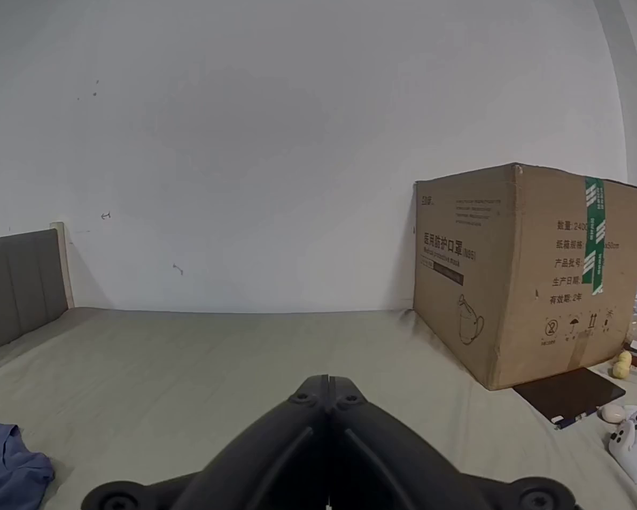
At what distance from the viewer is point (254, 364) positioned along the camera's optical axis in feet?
2.39

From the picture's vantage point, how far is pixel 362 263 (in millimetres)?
1141

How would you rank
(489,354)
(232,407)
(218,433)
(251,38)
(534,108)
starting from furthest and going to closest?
(534,108), (251,38), (489,354), (232,407), (218,433)

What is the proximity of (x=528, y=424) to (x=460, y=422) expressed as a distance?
0.14 meters

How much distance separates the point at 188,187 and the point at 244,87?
1.427 ft

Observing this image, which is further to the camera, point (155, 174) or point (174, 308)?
point (174, 308)

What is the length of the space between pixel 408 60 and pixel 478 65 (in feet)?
1.09

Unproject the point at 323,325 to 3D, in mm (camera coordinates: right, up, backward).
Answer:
(17, -237, -1002)

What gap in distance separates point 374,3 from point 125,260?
4.858 ft

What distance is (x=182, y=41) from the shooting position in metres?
0.96

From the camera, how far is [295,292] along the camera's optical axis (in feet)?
3.76

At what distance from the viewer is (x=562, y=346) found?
21.96 inches

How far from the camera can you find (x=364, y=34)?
0.99 meters

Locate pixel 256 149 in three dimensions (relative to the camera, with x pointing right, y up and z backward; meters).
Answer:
(-0.227, 0.386, -1.058)

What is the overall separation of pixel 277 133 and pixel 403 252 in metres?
0.65

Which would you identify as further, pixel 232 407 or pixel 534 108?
pixel 534 108

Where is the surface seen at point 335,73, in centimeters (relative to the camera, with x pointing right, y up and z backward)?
(6.3, 68.6, -101.9)

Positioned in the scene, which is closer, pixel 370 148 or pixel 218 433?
pixel 218 433

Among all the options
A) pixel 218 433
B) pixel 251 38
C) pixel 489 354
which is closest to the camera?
pixel 218 433

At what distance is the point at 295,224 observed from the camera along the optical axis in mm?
1108

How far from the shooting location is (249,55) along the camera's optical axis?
0.99 m

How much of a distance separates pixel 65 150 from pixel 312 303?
51.20 inches

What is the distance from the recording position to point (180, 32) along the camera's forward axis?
0.96 m
